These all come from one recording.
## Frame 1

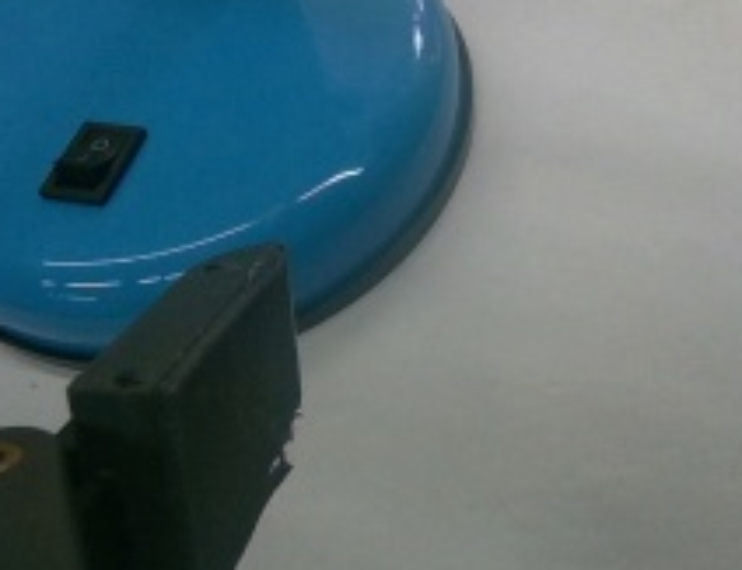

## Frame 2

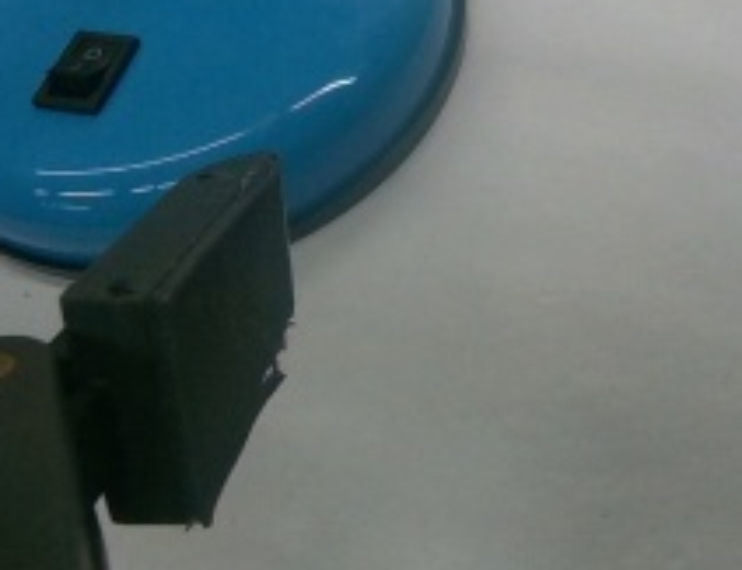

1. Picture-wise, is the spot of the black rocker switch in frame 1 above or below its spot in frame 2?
below
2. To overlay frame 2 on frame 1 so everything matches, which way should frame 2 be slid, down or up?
down
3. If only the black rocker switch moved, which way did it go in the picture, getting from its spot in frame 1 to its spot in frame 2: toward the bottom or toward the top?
toward the top
